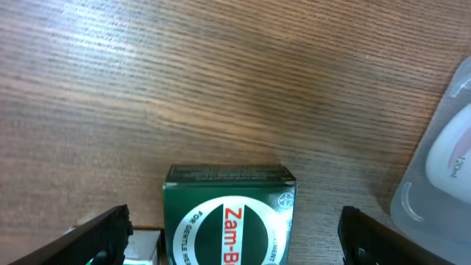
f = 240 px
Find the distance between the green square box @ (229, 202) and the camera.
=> 11.0 cm
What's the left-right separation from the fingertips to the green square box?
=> 0.2 cm left
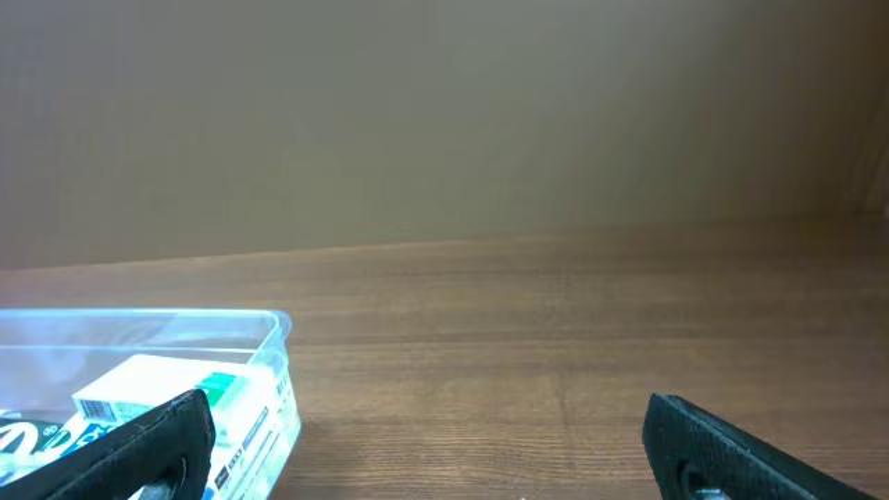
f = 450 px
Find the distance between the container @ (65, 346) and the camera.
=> 34.0 cm
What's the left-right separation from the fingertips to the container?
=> 28.7 cm left
